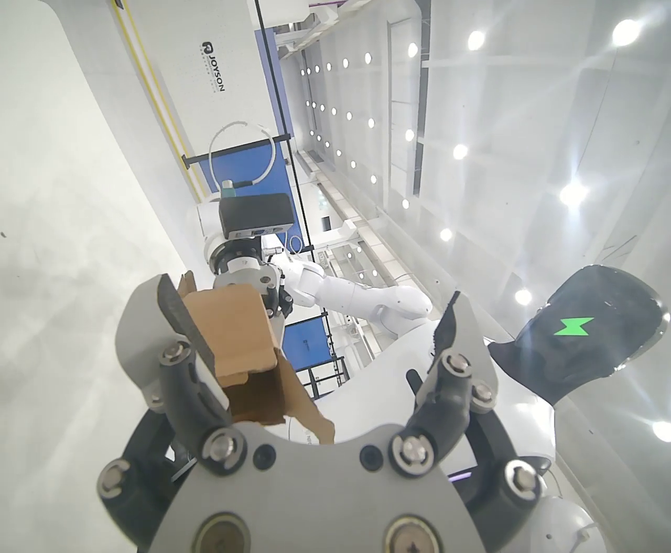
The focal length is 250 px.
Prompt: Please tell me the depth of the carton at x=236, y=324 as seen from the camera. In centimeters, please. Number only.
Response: 20

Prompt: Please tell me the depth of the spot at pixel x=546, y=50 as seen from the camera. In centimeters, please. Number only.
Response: 258

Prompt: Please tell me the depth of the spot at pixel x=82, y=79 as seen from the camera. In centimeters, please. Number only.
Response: 40

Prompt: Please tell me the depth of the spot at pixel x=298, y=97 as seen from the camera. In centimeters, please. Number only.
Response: 690

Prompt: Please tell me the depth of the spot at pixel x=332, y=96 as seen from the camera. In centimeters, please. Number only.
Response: 666

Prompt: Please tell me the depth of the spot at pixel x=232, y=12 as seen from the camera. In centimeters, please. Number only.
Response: 194

